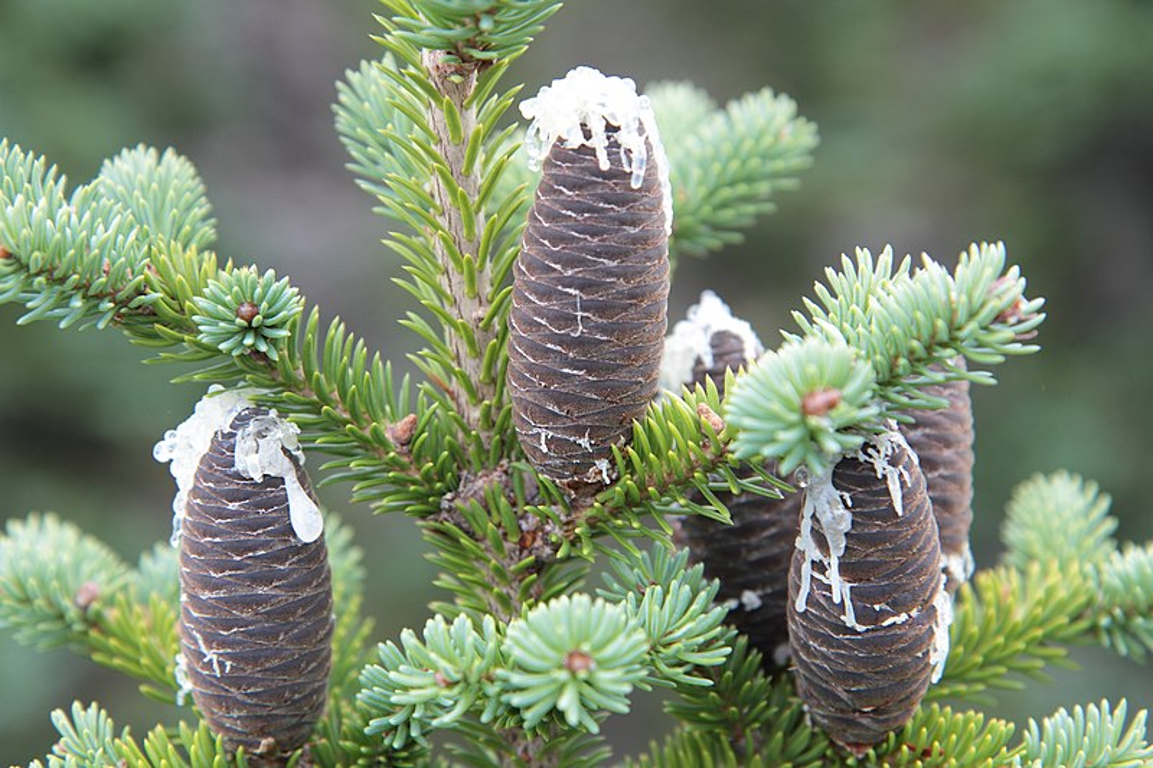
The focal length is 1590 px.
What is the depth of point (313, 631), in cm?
29.7
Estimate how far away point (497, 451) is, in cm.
31.7
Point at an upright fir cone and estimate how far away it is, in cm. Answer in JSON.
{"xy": [590, 278], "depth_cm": 28.0}
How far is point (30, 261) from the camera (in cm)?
27.2
